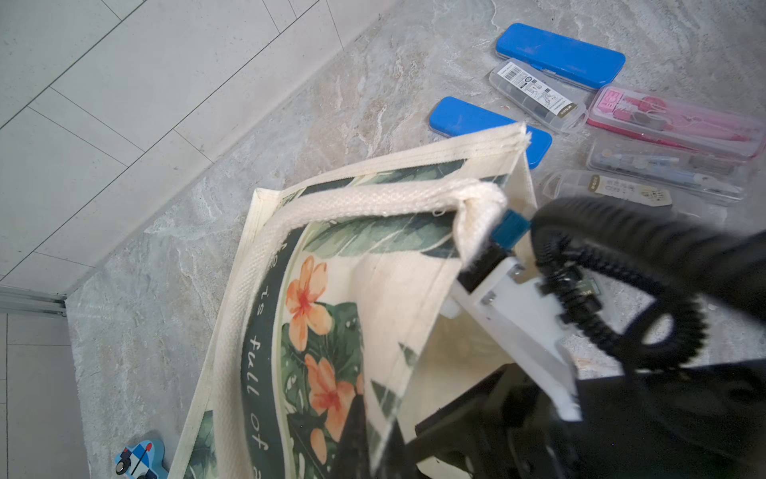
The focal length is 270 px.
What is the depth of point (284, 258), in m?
0.162
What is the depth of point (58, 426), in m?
0.417
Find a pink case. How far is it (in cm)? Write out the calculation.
Position in the image: (631, 112)
Edges: (673, 145), (684, 101)
Size in pixels = √((684 − 673)² + (145 − 101)²) = 45 px
True size ≈ 4.9 cm
Distance from the camera = focal length × true size / size in pixels = 270 × 4.9 / 45 = 29.4 cm
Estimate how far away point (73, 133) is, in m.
0.382
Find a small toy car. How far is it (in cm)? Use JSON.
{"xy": [139, 460], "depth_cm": 33.7}
